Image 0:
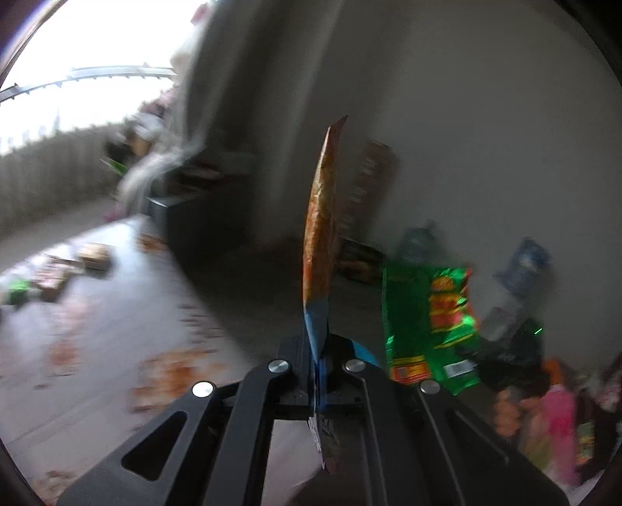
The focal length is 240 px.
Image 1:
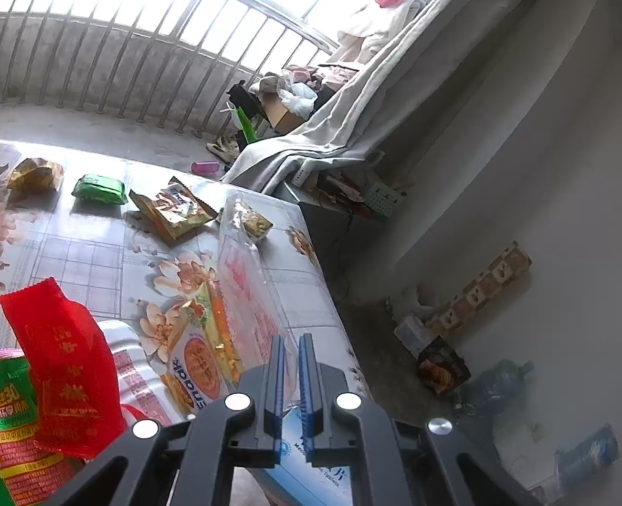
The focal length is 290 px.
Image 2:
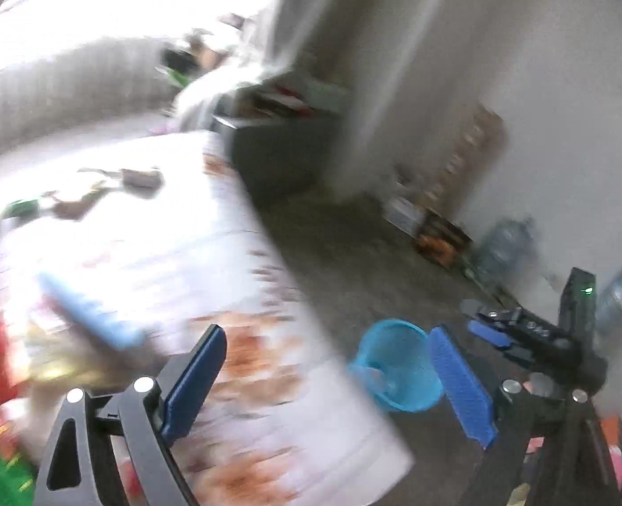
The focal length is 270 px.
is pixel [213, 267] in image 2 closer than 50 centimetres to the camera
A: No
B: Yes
B
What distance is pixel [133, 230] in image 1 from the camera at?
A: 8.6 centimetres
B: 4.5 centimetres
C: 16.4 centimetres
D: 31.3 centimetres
D
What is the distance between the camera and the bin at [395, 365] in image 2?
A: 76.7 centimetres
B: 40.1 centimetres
A
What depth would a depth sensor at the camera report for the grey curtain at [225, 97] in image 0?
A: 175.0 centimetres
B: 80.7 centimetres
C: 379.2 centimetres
B
